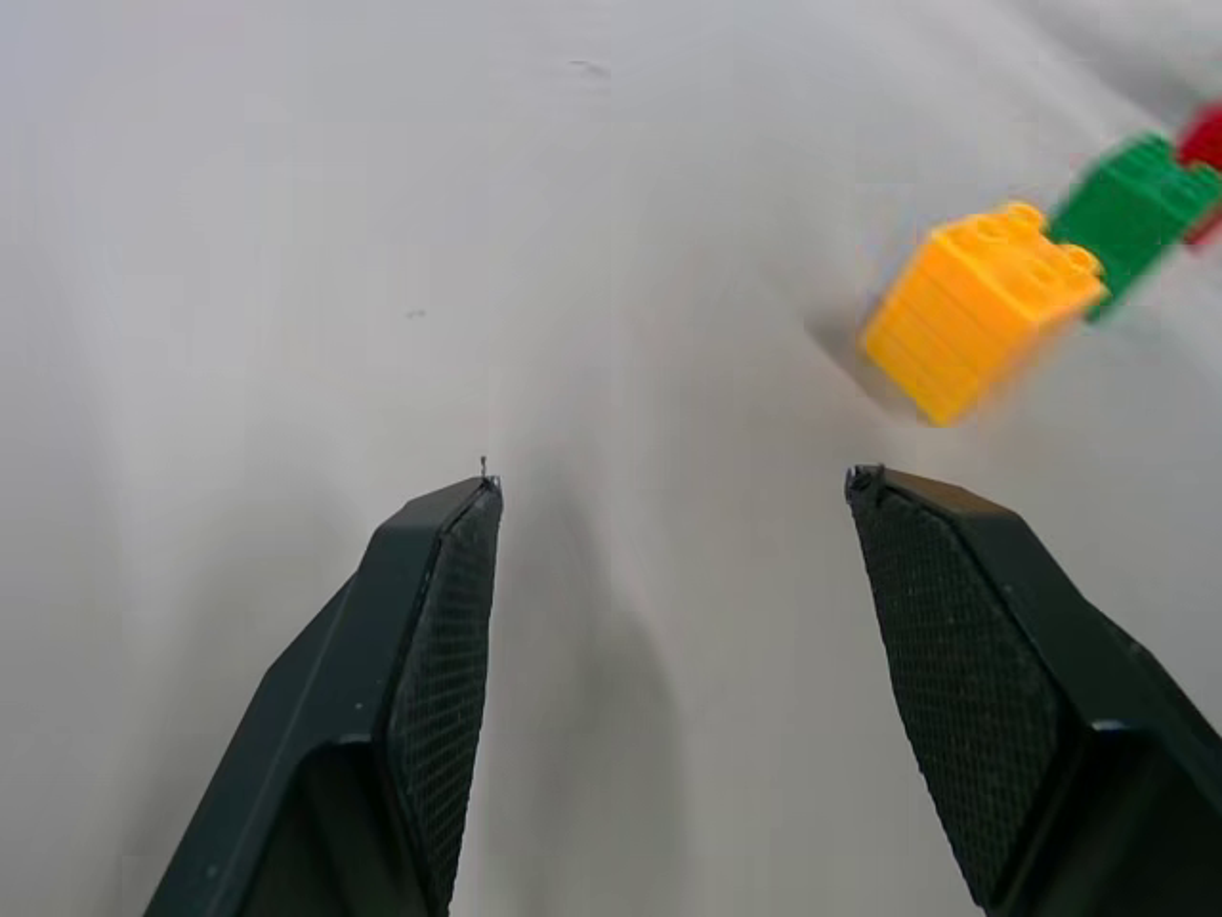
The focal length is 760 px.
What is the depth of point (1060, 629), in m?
0.063
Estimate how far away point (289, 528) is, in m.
0.139
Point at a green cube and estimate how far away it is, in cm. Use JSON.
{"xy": [1138, 199], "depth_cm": 21.5}
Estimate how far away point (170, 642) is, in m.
0.122
